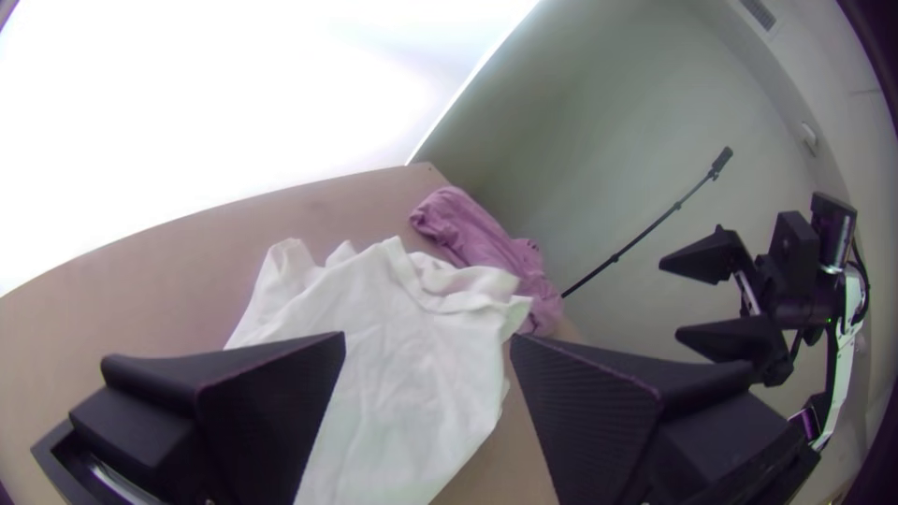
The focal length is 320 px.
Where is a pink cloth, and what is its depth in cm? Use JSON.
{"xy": [450, 220], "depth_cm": 50.0}
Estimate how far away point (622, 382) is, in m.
0.05
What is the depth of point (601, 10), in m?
0.92
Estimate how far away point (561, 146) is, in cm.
153.8
